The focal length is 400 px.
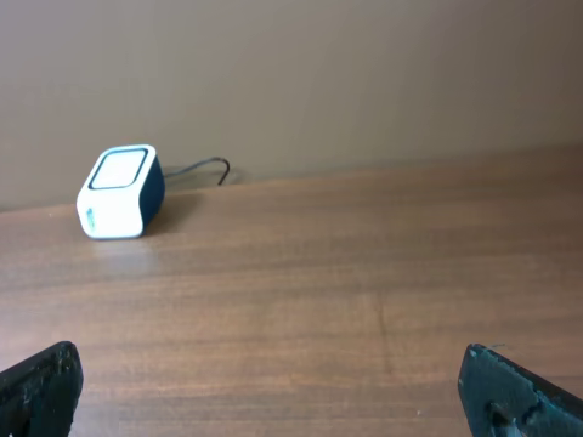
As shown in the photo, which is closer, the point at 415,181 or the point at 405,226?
the point at 405,226

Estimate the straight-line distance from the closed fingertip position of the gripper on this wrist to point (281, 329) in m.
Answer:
0.25

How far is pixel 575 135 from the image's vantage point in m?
0.60

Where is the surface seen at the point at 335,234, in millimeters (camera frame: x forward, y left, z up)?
(461, -51, -19)

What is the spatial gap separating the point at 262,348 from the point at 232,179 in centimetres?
36.4

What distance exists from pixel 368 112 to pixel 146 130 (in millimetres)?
338

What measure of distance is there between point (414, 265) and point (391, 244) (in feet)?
0.14

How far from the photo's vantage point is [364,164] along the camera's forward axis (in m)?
0.63

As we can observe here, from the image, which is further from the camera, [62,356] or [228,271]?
[228,271]

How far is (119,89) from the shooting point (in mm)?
565

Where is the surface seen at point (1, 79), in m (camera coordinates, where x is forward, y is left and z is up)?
(0.555, 0.428, 0.206)

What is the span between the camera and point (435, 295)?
0.36 meters

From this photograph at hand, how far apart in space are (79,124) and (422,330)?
0.56m

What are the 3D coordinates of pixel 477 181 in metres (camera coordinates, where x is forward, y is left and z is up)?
(0.537, -0.248, 0.049)

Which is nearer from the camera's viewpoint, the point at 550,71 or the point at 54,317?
the point at 54,317

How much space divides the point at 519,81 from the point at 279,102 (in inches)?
13.28

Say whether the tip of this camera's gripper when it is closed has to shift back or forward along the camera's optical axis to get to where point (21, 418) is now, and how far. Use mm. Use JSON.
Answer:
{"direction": "back", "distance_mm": 24}

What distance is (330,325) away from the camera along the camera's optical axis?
0.34 m

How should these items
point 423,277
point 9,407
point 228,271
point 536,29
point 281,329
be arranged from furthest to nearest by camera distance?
point 536,29 > point 228,271 > point 423,277 > point 281,329 > point 9,407

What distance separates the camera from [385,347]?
0.31m

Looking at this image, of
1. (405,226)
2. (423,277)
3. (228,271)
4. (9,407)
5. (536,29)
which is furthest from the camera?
(536,29)

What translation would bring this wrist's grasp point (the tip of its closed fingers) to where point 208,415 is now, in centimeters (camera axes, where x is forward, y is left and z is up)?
(18.0, 5.4, -10.5)

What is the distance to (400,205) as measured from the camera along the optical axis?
505 mm

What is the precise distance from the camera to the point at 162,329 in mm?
355

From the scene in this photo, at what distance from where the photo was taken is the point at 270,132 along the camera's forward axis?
1.969ft

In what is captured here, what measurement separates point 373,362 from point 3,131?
643mm

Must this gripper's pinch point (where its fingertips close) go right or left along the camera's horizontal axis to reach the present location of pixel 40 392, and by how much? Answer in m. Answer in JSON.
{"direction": "left", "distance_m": 0.045}
